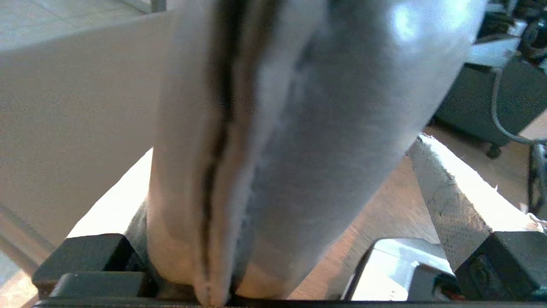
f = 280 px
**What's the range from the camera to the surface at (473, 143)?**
It's 141.6 cm away.

